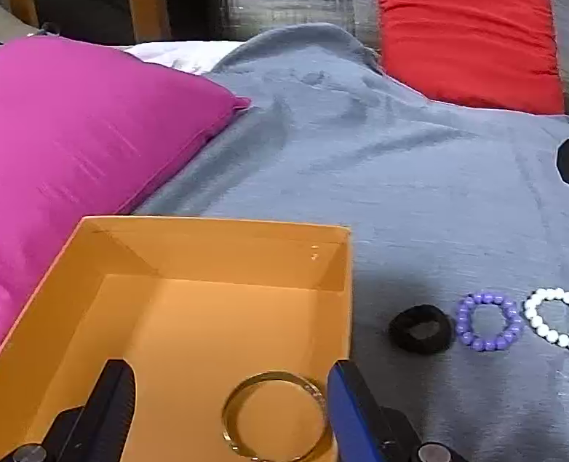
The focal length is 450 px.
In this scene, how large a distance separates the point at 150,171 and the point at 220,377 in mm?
217

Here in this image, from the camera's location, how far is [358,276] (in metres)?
0.356

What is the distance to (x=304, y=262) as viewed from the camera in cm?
31.3

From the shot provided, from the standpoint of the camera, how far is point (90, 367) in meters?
0.273

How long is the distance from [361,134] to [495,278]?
28.5 centimetres

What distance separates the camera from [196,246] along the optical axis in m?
0.318

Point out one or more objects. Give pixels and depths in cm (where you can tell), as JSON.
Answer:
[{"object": "grey blanket", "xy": [374, 164], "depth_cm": 50.8}, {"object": "gold bangle", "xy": [276, 419]}, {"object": "magenta cushion", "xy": [32, 164], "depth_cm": 33.1}, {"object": "black ring", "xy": [421, 329]}, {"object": "white bead bracelet", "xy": [561, 319]}, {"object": "open orange box", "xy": [214, 237], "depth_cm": 31.0}]

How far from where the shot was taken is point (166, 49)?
723 mm

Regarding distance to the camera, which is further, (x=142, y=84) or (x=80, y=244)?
(x=142, y=84)

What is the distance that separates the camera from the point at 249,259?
319 mm

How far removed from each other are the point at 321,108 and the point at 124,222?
1.192 ft

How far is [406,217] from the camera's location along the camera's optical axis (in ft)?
1.374

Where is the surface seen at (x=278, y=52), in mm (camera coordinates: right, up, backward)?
(-4, 279, -663)

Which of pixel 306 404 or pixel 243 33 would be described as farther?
pixel 243 33

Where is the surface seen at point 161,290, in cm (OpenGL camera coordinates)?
(-9.4, -4.6, -33.2)

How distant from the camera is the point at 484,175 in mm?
491

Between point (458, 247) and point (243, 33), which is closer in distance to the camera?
point (458, 247)
